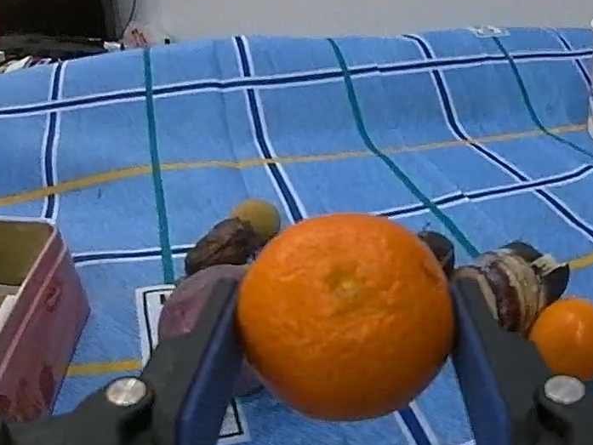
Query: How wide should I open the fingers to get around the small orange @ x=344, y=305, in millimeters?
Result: 43 millimeters
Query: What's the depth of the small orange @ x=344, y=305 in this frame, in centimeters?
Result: 9.4 centimeters
